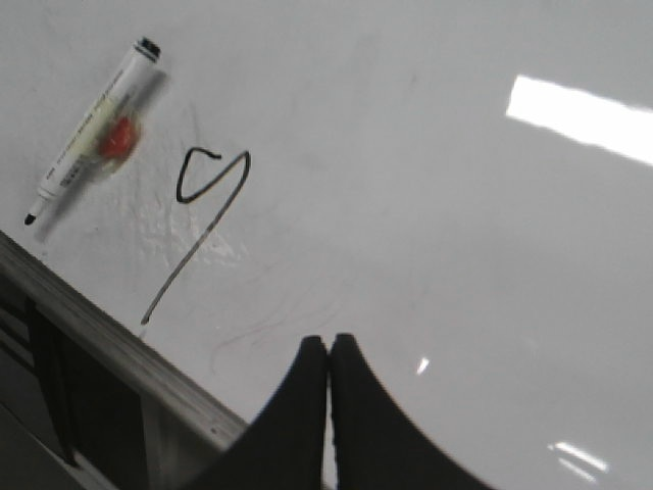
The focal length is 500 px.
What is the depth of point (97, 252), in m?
0.315
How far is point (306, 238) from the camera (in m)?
0.274
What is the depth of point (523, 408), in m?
0.224
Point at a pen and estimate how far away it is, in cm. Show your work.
Position in the image: (135, 70)
Edge pixels: (30, 224), (153, 44)
Apparent span = sqrt((153 - 30)**2 + (224 - 44)**2) = 218 px
Actual span ~ 14.0 cm
Depth = focal length * actual span / apparent span = 500 * 14.0 / 218 = 32.1 cm
